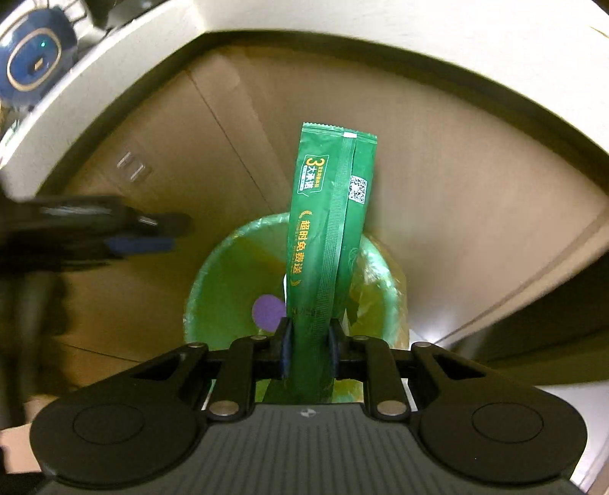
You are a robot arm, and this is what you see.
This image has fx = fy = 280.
range the spot at <207, 177> to the wooden floor located at <457, 213>	0.30 meters
range the spot at <365, 100> to the spot at <189, 186>	0.24 meters
range the green-lined bin located at <213, 289> to the spot at <470, 220>	0.37 meters
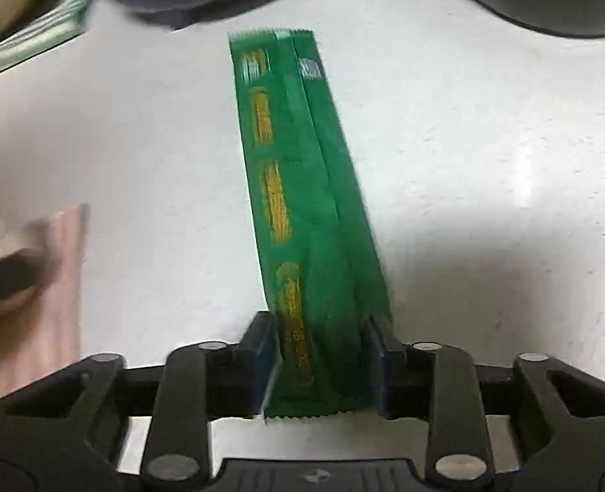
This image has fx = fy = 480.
range the spot at <197, 107> to the long flat green foil wrapper located at <305, 211>	0.14 meters
range the spot at <196, 55> to the spot at <467, 181>	0.21 meters
range the spot at <187, 36> to the spot at <538, 123>	0.25 meters
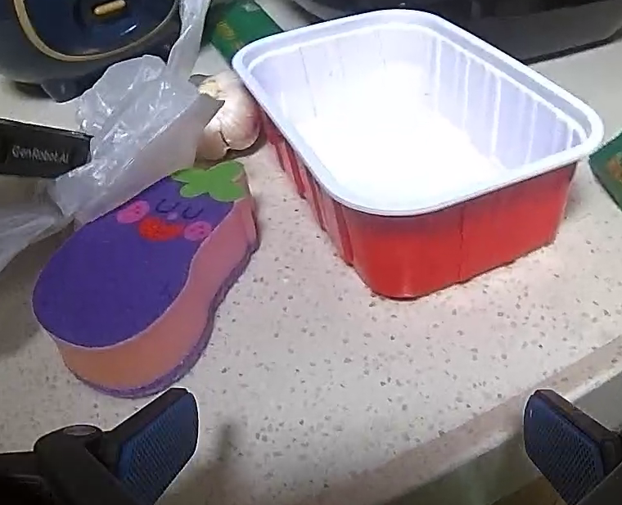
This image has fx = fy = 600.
range the red plastic tray located at <433, 159> to the garlic bulb located at <228, 126>	0.11 meters
range the spot at <502, 430> to the spot at <489, 354>	0.03 meters
range the spot at <475, 188> to the spot at <366, 421>	0.08 meters
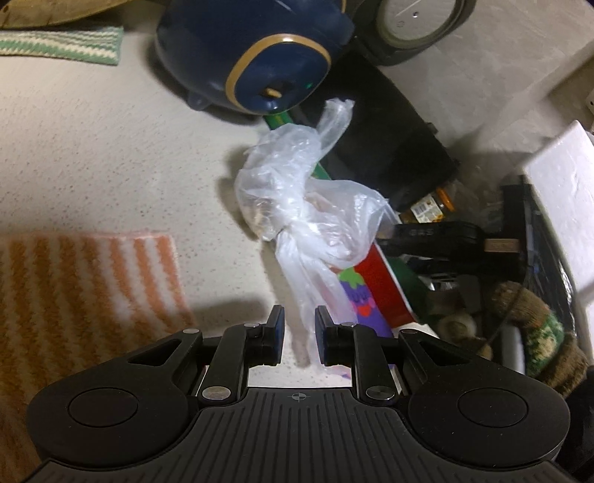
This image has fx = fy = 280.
range the orange lid located at <445, 199> to the orange-and-white striped cloth located at <82, 297>	0.60 meters
range the black cooker located at <386, 141> to the purple fruit-print wrapper located at <356, 297>	0.23 meters
range the spot at <300, 208> to the pale speckled counter located at <92, 149>	0.17 meters
